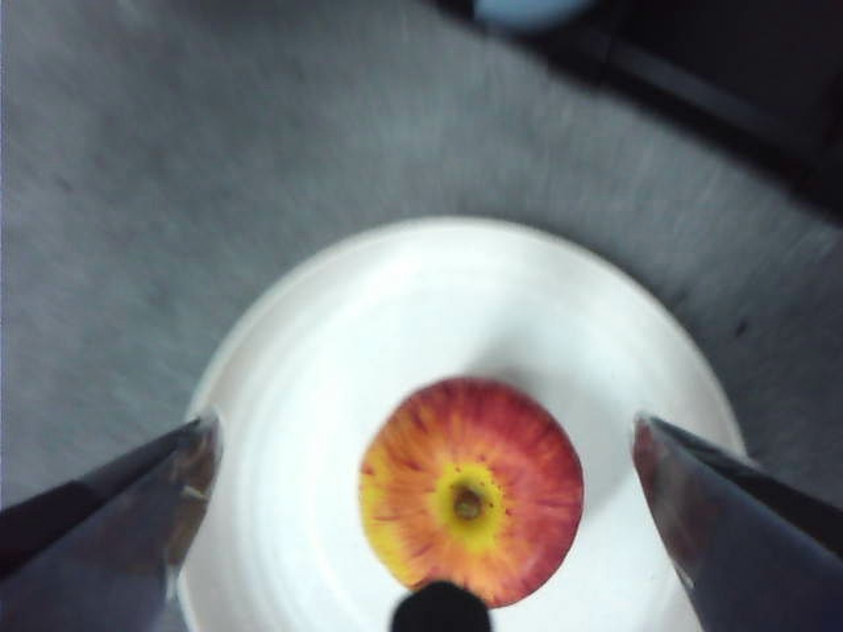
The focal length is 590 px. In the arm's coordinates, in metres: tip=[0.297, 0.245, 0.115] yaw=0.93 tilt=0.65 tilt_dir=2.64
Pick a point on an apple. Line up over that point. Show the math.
Apple: at (472, 473)
Where the gripper would land: (444, 440)
Offset right in the image ~ 0.008 m
Offset up in the image ~ -0.009 m
Image right, in the arm's axes = (cos(yaw), sin(yaw)) = (cos(0.93), sin(0.93)) = (0.598, 0.802)
Image up, in the arm's axes = (-sin(yaw), cos(yaw)) = (-0.802, 0.598)
Move = offset right * image right + offset up * image up = 0.008 * (0.598, 0.802) + (-0.009) * (-0.802, 0.598) = (0.012, 0.001) m
New position = tip + move = (0.297, 0.245) + (0.012, 0.001) = (0.309, 0.246) m
Distance to move = sqrt(0.012**2 + 0.001**2) = 0.012 m
Lined up before moving (within 0.02 m)? 0.012 < 0.02, so yes
